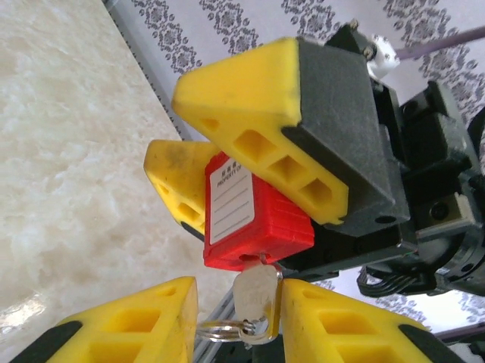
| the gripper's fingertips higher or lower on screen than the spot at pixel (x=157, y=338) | higher |
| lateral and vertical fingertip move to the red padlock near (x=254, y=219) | right 4 mm, up 22 mm |
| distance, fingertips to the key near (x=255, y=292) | 5 mm |
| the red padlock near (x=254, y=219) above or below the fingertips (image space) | above |
